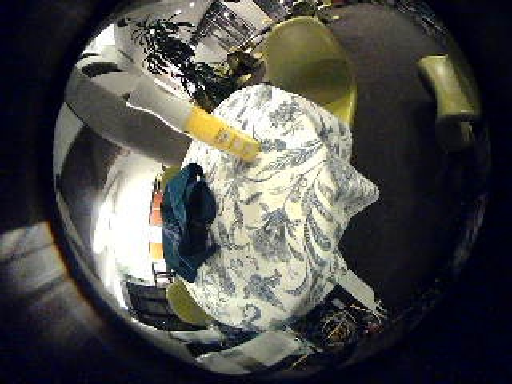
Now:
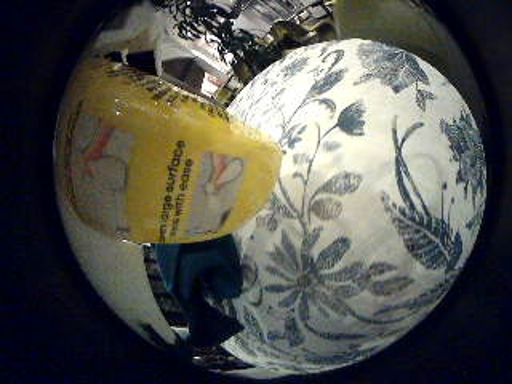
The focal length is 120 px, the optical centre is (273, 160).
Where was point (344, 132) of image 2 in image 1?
[242, 129]
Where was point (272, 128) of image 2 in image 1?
hidden
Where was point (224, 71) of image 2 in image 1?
[186, 99]
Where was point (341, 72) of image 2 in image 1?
[246, 106]
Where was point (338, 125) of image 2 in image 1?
[241, 127]
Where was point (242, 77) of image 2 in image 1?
[204, 105]
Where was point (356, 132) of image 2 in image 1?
[245, 127]
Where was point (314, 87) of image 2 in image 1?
[237, 114]
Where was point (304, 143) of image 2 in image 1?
hidden
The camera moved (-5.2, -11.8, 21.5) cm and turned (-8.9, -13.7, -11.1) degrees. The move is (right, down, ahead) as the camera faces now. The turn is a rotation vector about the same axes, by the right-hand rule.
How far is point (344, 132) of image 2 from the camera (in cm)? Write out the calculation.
Same point in image 1: (242, 129)
Lens distortion: too large to triangulate
Depth ≈ 10.0 cm
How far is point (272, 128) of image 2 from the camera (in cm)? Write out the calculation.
Same point in image 1: hidden, so can't triangulate
Depth ≈ 18.7 cm
